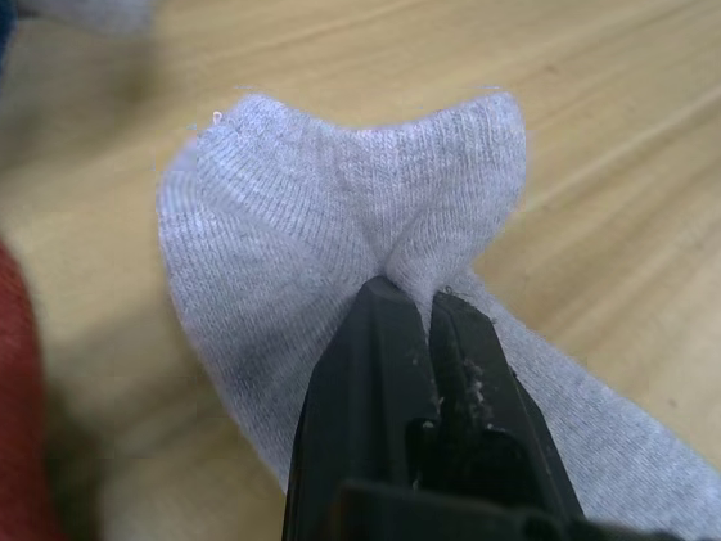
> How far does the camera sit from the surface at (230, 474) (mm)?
97 mm.
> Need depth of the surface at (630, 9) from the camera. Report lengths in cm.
20.5 cm.
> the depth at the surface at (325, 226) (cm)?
10.2 cm.
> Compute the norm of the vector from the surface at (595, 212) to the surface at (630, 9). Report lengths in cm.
11.7 cm.
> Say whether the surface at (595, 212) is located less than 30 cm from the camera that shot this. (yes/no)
Yes.
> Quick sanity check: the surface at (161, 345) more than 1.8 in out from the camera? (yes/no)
Yes.
